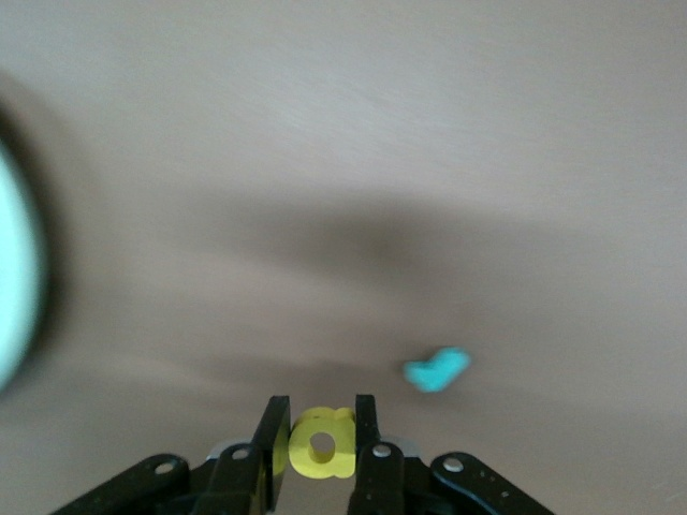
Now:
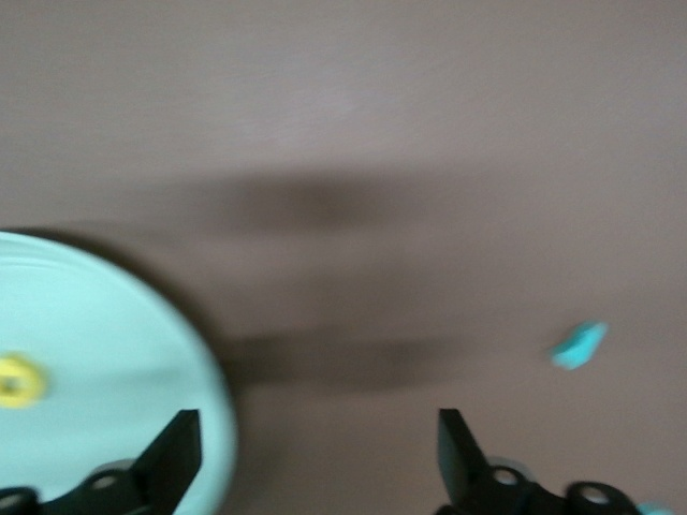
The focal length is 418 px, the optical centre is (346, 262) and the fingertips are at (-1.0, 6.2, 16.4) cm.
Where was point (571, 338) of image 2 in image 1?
[433, 358]
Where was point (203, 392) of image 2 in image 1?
[13, 292]
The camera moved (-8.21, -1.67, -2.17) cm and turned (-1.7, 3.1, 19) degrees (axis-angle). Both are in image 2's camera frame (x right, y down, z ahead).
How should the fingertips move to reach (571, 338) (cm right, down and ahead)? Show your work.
In image 1: (433, 358)
Lens distortion: small
Without the rotation = (433, 358) rotated by (1.7, -3.1, -19) degrees = (434, 315)
Disparity in x = 434 - 571 = -137 px
Pixels from centre = 434 - 346 = 88 px
Depth = (focal length · move right - pixels from centre · move ahead) / disparity = (418 · (-8.21) - 88 · (-2.17)) / (-137) = (-3431.78 - (-190.96)) / (-137) = -3240.82 / (-137) = 23.7 cm
Right of the camera = (x - centre x) · depth / focal length = (571 - 346) · 23.7 / 418 = 12.8 cm
Down from the camera = (y - centre y) · depth / focal length = (338 - 262) · 23.7 / 418 = 4.3 cm
Offset = (right, down, depth) - fingertips = (12.8, 4.3, 23.7) - (-1.0, 6.2, 16.4) = (13.8, -1.9, 7.3) cm
Between the fingers? no
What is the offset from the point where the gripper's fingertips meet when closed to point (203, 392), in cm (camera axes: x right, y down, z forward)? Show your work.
In image 1: (13, 292)
Lens distortion: small
Without the rotation = (13, 292) rotated by (1.7, -3.1, -19) degrees = (4, 396)
Disparity in x = 4 - 203 = -199 px
Pixels from centre = 4 - 346 = -342 px
Depth = (focal length · move right - pixels from centre · move ahead) / disparity = (418 · (-8.21) - (-342) · (-2.17)) / (-199) = (-3431.78 - 742.14) / (-199) = -4173.92 / (-199) = 21.0 cm
Right of the camera = (x - centre x) · depth / focal length = (203 - 346) · 21.0 / 418 = -7.2 cm
Down from the camera = (y - centre y) · depth / focal length = (392 - 262) · 21.0 / 418 = 6.5 cm
Offset = (right, down, depth) - fingertips = (-7.2, 6.5, 21.0) - (-1.0, 6.2, 16.4) = (-6.2, 0.3, 4.6) cm
Between the fingers? no
